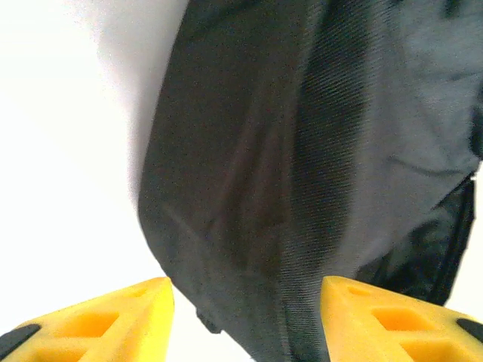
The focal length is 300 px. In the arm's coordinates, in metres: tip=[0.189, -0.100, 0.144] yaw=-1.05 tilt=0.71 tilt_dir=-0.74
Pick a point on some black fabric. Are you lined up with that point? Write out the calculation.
Black fabric: pixel (312, 154)
Spot straight below the gripper: (122, 194)
Offset right in the picture ≈ 0.030 m
Offset up in the picture ≈ 0.039 m
Picture right, in the arm's axes = (cos(yaw), sin(yaw)) = (cos(-1.05), sin(-1.05)) = (0.498, -0.867)
Picture up, in the arm's axes = (-sin(yaw), cos(yaw)) = (0.867, 0.498)
Move = offset right × picture right + offset up × picture up = 0.030 × (0.498, -0.867) + 0.039 × (0.867, 0.498) = (0.049, -0.007) m
New position = tip + move = (0.189, -0.100) + (0.049, -0.007) = (0.238, -0.107) m
Length of the move = √(0.049² + (-0.007)²) = 0.049 m
Lined up (within 0.02 m)? 0.049 ≥ 0.02, so no
